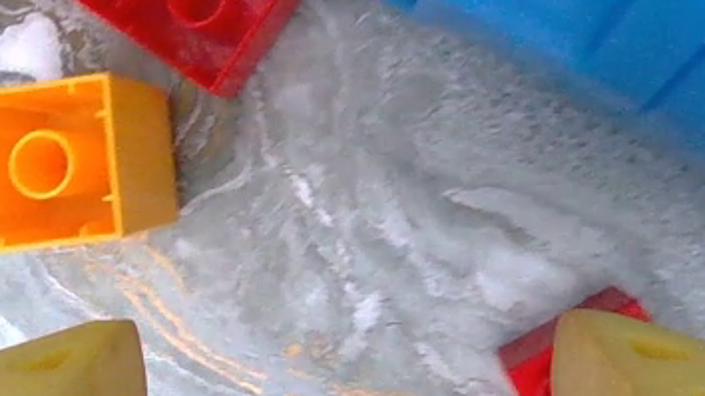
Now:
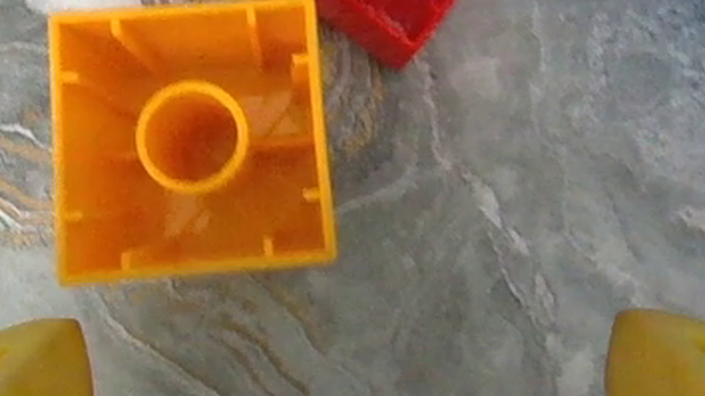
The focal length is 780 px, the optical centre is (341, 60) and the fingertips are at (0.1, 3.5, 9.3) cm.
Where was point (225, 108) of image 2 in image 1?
[61, 145]
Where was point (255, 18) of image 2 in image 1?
[74, 89]
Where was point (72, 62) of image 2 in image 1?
out of view
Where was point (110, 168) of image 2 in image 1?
out of view
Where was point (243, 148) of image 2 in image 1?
[72, 170]
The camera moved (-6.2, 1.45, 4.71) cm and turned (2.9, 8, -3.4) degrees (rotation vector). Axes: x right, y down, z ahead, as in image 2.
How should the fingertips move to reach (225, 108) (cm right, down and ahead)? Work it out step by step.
In image 1: (61, 145)
Lens distortion: small
Without the rotation = (61, 145) rotated by (-2.9, -8, 3.4) degrees = (-78, 171)
Disparity in x = -78 - 225 = -303 px
Pixels from centre = -78 - 341 = -419 px
Depth = (focal length · move right - pixels from centre · move ahead) / disparity = (780 · (-6.2) - (-419) · 4.71) / (-303) = (-4836 - (-1973.49)) / (-303) = -2862.51 / (-303) = 9.4 cm
Right of the camera = (x - centre x) · depth / focal length = (225 - 341) · 9.4 / 780 = -1.4 cm
Down from the camera = (y - centre y) · depth / focal length = (108 - 60) · 9.4 / 780 = 0.6 cm
From the fingertips = (right, down, depth) - fingertips = (-1.4, 0.6, 9.4) - (0.1, 3.5, 9.3) = (-1.5, -2.9, 0.1) cm
Between the fingers? no
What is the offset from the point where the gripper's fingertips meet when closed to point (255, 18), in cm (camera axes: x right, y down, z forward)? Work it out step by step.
In image 1: (74, 89)
Lens distortion: small
Without the rotation = (74, 89) rotated by (-2.9, -8, 3.4) degrees = (-58, 111)
Disparity in x = -58 - 255 = -313 px
Pixels from centre = -58 - 341 = -399 px
Depth = (focal length · move right - pixels from centre · move ahead) / disparity = (780 · (-6.2) - (-399) · 4.71) / (-313) = (-4836 - (-1879.29)) / (-313) = -2956.71 / (-313) = 9.4 cm
Right of the camera = (x - centre x) · depth / focal length = (255 - 341) · 9.4 / 780 = -1.0 cm
Down from the camera = (y - centre y) · depth / focal length = (18 - 60) · 9.4 / 780 = -0.5 cm
From the fingertips = (right, down, depth) - fingertips = (-1.0, -0.5, 9.4) - (0.1, 3.5, 9.3) = (-1.1, -4.0, 0.1) cm
Between the fingers? no
